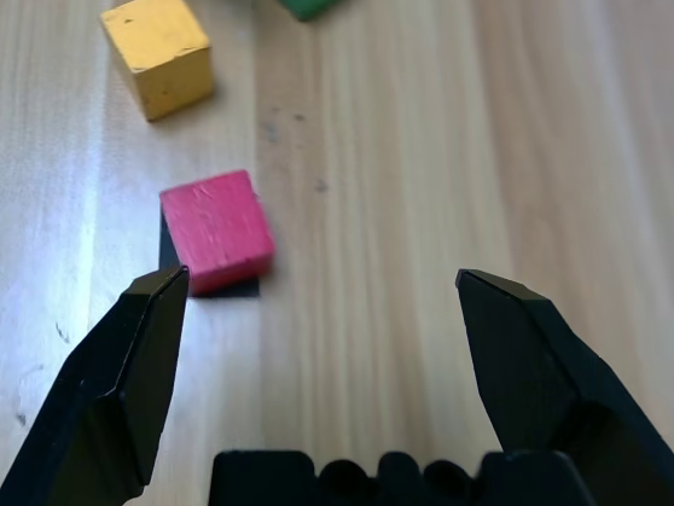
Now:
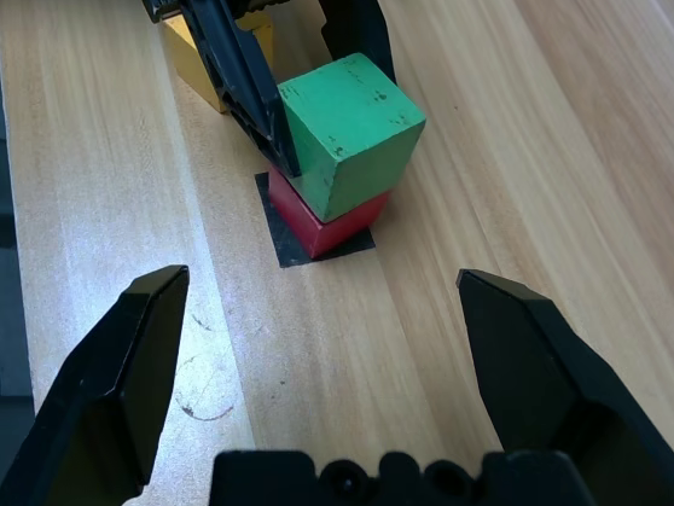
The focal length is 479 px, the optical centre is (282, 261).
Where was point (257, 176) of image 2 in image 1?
[162, 196]
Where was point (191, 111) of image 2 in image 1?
[118, 111]
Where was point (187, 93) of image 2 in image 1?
[121, 91]
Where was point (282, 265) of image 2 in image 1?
hidden
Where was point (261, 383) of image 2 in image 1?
hidden
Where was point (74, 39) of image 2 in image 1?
[21, 3]
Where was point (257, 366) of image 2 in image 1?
hidden
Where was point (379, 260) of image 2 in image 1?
[259, 312]
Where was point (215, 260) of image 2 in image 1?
[95, 272]
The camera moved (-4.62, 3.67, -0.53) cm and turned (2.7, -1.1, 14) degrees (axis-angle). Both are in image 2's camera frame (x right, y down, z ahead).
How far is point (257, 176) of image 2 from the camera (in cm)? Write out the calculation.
Same point in image 1: (162, 196)
Lens distortion: small
Corrected for the turn = (162, 196) rotated by (-2.7, 1.1, -14) degrees = (163, 248)
Shift in x = 163 - 257 = -94 px
Pixels from centre = 163 - 282 = -119 px
Depth = (focal length * move right - pixels from centre * move ahead) / shift = (479 * (-4.62) - (-119) * (-0.53)) / (-94) = (-2212.98 - 63.07) / (-94) = -2276.05 / (-94) = 24.2 cm
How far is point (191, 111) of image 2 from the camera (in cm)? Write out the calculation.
Same point in image 1: (118, 111)
Lens distortion: small
Corrected for the turn = (118, 111) rotated by (-2.7, 1.1, -14) degrees = (102, 178)
Shift in x = 102 - 191 = -89 px
Pixels from centre = 102 - 282 = -180 px
Depth = (focal length * move right - pixels from centre * move ahead) / shift = (479 * (-4.62) - (-180) * (-0.53)) / (-89) = (-2212.98 - 95.4) / (-89) = -2308.38 / (-89) = 25.9 cm
